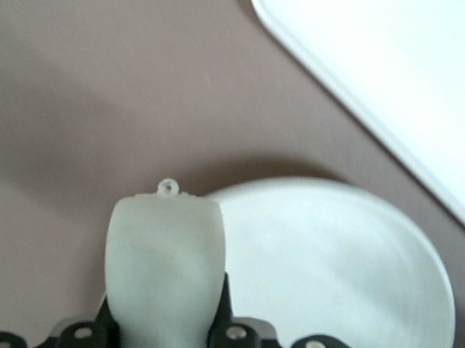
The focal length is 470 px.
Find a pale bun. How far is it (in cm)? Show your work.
Position in the image: (165, 262)
Opposite edges: (105, 295), (220, 295)
Size in the image = 220 − 105 = 115 px
True size ≈ 3.2 cm
Depth = focal length × true size ÷ size in the image = 470 × 3.2 ÷ 115 = 13.1 cm
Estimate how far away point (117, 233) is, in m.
0.13
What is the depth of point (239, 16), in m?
0.22
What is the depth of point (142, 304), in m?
0.12
